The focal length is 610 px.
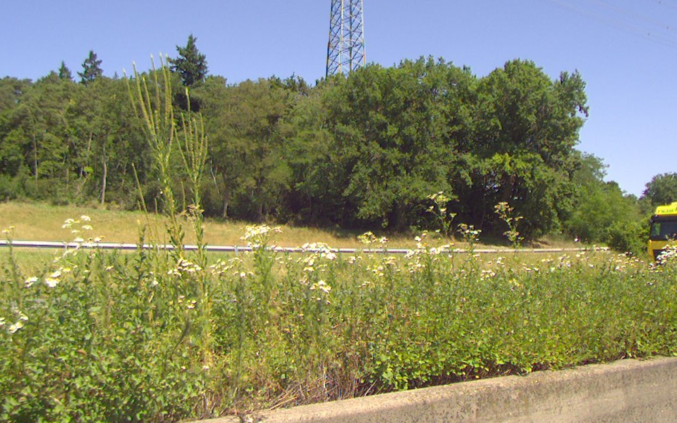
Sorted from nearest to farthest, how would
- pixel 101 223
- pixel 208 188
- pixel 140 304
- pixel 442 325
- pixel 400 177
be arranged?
pixel 140 304, pixel 442 325, pixel 400 177, pixel 101 223, pixel 208 188

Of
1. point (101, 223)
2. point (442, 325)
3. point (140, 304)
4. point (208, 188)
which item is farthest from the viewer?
point (208, 188)

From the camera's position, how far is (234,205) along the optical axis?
2960 inches

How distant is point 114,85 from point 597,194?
234 ft

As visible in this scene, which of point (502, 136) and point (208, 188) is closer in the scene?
point (502, 136)

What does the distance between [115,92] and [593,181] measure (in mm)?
84072

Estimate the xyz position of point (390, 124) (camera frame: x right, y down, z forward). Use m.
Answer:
(4.93, -8.01, 59.36)

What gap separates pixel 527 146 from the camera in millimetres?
63372

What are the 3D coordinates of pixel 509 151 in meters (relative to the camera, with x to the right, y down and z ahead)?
(16.48, -5.58, 60.95)

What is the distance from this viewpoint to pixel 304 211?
7305 centimetres

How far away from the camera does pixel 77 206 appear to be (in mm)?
73518

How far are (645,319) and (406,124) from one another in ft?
179

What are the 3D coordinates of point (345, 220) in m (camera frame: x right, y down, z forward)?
(0.74, 1.07, 70.82)

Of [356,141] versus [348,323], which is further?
[356,141]

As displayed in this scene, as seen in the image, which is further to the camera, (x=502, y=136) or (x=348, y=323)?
(x=502, y=136)

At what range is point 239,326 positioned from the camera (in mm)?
3822

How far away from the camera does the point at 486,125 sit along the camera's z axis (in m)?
65.1

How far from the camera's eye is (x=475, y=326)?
12.2ft

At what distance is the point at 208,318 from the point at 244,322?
22 cm

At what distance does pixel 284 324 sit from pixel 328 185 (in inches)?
2369

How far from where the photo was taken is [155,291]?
3.10 m

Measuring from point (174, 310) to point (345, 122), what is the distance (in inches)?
2371

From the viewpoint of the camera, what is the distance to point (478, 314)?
349 cm
